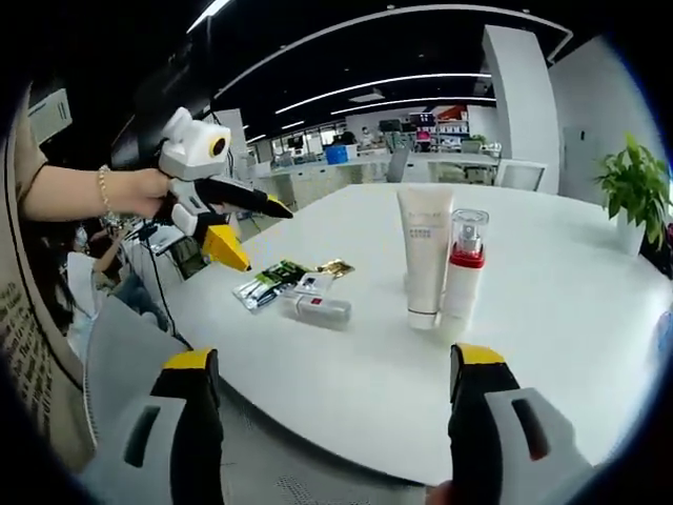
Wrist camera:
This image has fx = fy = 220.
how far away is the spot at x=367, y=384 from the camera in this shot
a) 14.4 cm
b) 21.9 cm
b

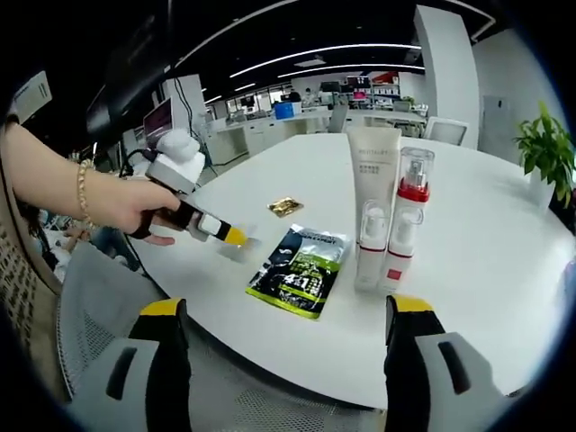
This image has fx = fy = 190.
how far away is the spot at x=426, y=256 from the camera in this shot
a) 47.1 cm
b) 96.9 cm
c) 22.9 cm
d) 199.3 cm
c

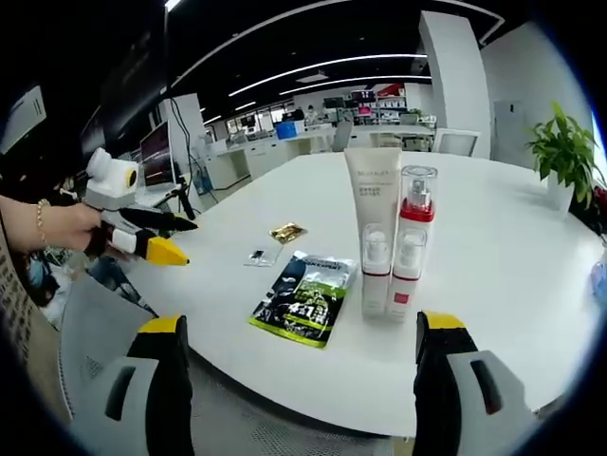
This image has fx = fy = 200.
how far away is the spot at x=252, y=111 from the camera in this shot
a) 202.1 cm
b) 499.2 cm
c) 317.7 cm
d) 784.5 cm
b

